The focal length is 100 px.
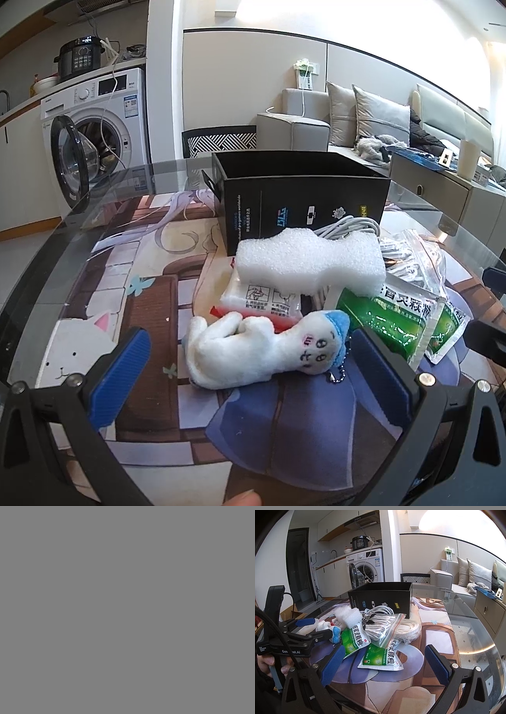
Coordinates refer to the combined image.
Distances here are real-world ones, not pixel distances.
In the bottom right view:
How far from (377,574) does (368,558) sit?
0.896ft

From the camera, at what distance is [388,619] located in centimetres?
18.3

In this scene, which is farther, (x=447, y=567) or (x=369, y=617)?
(x=447, y=567)

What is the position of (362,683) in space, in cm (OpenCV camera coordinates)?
(-3.2, 9.3, 11.2)

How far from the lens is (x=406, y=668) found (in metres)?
0.13

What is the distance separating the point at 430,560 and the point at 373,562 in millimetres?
979

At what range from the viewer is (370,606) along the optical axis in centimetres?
26.4

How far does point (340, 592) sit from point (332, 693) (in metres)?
2.00

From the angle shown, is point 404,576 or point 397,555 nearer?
point 397,555

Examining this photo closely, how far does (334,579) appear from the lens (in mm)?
1659

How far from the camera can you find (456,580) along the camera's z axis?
115.3 centimetres

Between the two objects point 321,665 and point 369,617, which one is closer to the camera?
point 321,665

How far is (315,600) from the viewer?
1961 mm

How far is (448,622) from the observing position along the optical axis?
0.21m

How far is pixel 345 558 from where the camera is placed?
4.305 feet

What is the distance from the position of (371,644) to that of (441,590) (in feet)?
1.88

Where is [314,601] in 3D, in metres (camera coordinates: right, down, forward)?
(-1.815, -0.454, 1.955)

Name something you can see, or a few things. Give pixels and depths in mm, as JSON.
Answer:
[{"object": "open black cardboard box", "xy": [380, 601], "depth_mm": 245}, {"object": "green-and-white foil sachets", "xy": [355, 638], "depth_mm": 156}]
